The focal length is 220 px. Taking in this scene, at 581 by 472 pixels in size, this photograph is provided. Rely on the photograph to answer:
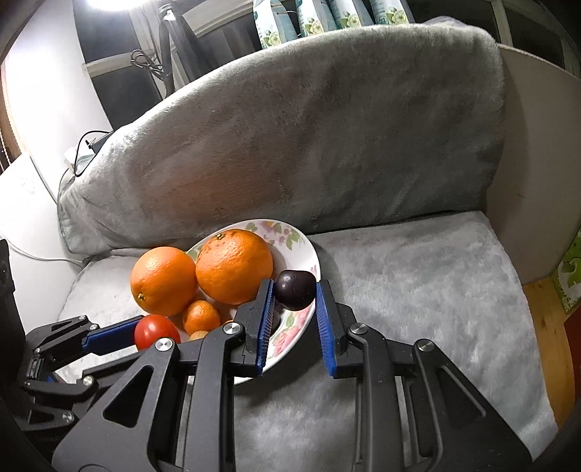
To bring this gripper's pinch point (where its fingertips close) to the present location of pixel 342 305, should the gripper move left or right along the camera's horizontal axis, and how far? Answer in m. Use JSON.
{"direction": "right", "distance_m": 0.023}

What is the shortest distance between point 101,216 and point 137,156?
198 millimetres

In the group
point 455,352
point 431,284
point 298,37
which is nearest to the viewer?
point 455,352

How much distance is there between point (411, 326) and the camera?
0.449 feet

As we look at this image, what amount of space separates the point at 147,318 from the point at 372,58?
0.775ft

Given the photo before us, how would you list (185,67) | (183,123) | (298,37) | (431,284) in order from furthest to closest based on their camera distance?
(185,67) → (298,37) → (183,123) → (431,284)

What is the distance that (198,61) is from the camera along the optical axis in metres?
0.790

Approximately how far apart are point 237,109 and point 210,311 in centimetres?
17.5

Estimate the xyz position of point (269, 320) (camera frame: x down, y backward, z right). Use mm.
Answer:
(41, -94, -10)

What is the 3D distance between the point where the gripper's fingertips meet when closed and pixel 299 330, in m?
0.031

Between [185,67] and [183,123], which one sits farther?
[185,67]

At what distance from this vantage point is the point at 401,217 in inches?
8.24

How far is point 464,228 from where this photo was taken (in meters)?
0.174

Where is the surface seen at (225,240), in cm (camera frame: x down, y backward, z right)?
(0.9, -18.6, -5.7)

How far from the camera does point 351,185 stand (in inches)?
7.90

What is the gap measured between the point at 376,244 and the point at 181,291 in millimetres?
183

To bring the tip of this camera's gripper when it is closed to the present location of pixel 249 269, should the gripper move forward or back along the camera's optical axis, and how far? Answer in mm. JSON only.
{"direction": "forward", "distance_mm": 46}

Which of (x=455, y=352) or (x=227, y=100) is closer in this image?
(x=455, y=352)

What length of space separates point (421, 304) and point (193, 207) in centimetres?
25.1

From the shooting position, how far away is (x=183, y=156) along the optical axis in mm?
200

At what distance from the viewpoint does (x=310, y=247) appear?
0.622 ft

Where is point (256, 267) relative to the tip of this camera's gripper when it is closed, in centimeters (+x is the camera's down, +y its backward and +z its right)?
(-0.5, -5.1, -3.0)

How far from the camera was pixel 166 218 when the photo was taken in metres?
0.259

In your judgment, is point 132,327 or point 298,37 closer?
point 132,327

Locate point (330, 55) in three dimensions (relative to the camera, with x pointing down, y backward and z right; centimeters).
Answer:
(-13.1, -12.9, 2.9)

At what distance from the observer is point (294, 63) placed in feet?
0.452

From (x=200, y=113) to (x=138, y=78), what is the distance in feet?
3.201
